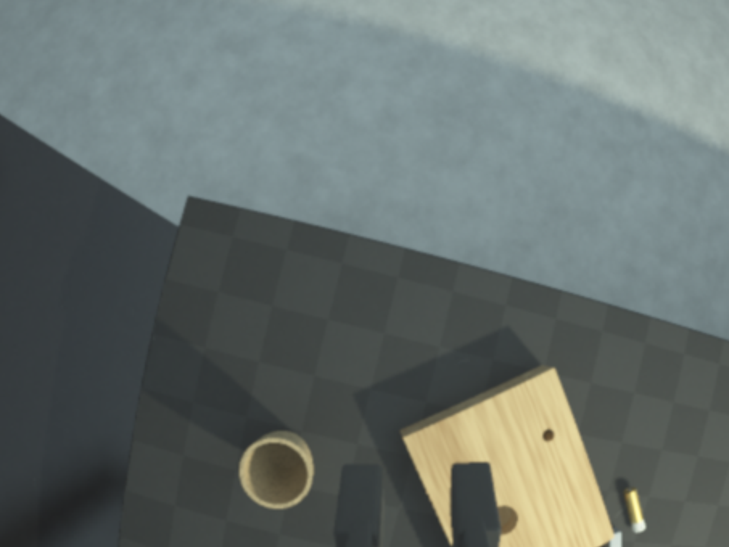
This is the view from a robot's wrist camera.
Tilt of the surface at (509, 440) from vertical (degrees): 90°
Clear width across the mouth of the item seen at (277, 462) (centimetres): 5.2 centimeters
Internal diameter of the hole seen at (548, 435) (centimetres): 1.3 centimeters
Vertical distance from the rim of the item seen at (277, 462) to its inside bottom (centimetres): 7.9 centimeters
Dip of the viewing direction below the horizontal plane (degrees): 84°
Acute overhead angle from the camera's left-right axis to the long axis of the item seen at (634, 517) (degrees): 71°
